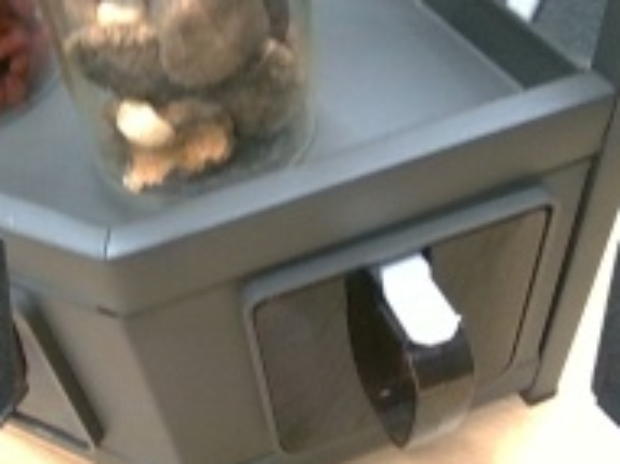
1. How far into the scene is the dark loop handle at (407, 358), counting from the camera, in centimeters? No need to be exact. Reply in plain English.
That's 18 centimeters.
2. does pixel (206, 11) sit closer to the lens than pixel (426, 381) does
yes
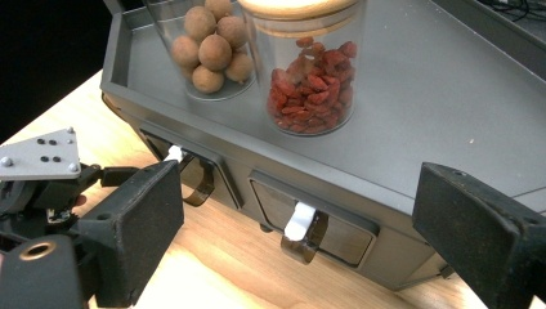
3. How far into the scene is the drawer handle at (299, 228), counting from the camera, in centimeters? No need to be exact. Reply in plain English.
That's 17 centimeters.
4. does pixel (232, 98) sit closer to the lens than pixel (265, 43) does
no
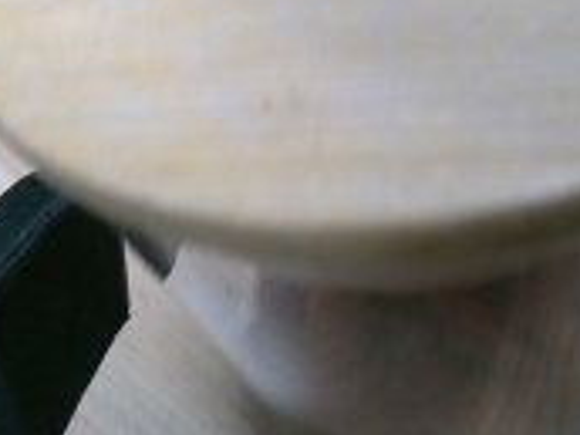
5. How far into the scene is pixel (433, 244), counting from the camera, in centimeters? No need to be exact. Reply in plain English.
That's 3 centimeters.
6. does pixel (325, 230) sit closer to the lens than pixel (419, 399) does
yes
